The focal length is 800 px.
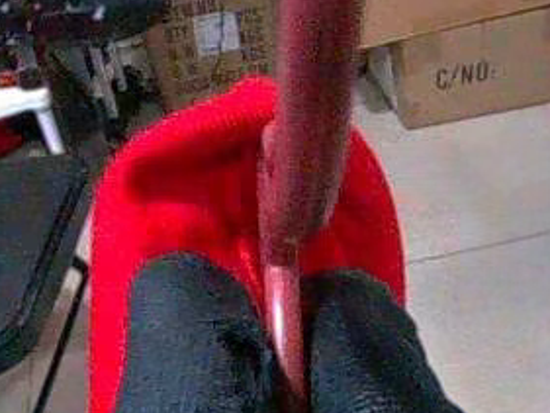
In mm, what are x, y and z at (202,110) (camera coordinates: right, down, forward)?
(-11, -14, 115)

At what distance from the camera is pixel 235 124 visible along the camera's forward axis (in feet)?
0.370

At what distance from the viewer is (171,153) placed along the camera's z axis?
4.44 inches

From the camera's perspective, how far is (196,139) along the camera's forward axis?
113mm

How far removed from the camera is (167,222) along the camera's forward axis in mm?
114

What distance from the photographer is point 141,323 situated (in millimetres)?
76

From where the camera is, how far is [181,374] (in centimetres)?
6.6

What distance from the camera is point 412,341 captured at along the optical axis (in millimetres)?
80

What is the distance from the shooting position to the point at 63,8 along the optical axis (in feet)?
1.297

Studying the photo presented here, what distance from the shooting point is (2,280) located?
33.87 inches
